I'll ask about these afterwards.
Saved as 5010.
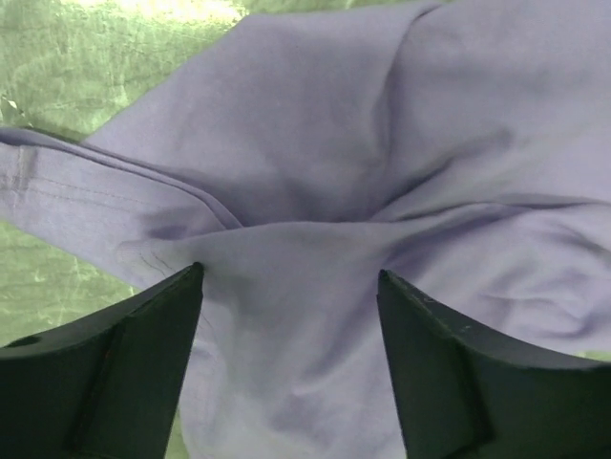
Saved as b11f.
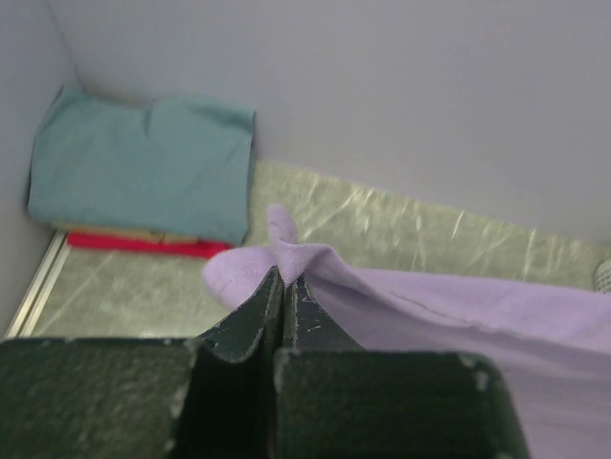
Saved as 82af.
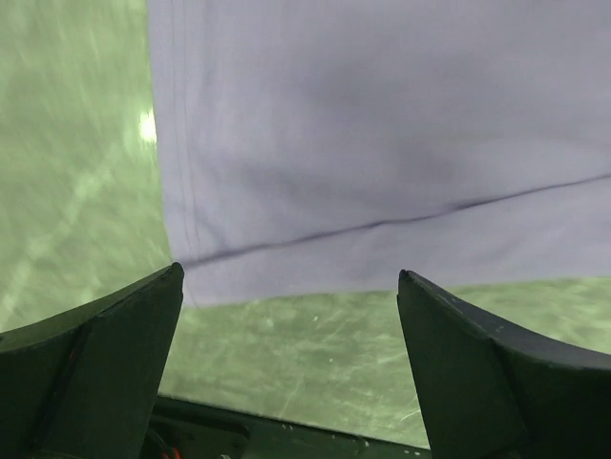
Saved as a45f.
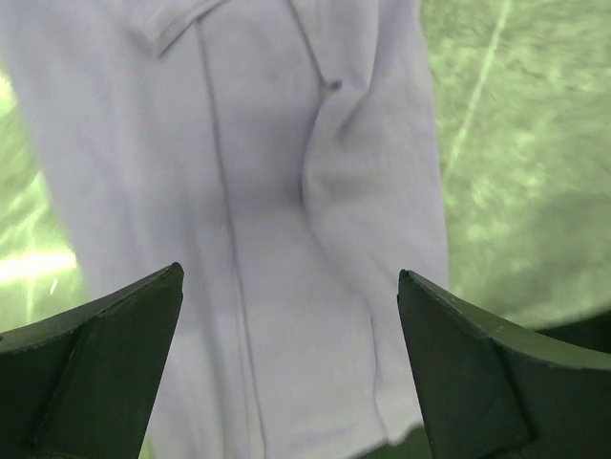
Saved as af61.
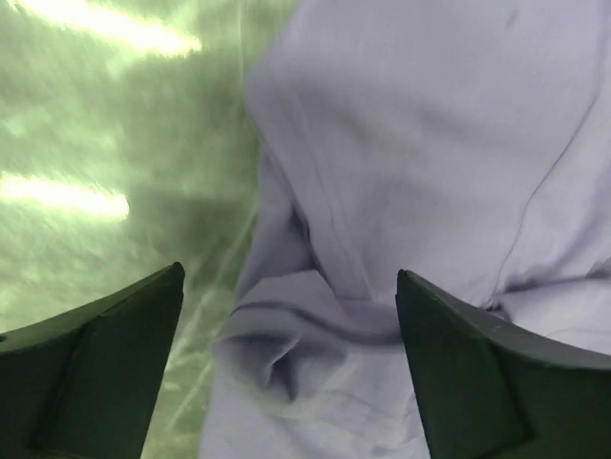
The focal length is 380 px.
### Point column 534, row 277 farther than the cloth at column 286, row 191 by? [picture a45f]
It's 113 mm deeper.

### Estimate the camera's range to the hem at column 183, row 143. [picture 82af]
It's 219 mm away.

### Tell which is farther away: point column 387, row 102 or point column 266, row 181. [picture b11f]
Point column 266, row 181 is the more distant one.

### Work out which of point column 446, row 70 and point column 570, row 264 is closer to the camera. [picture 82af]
point column 446, row 70

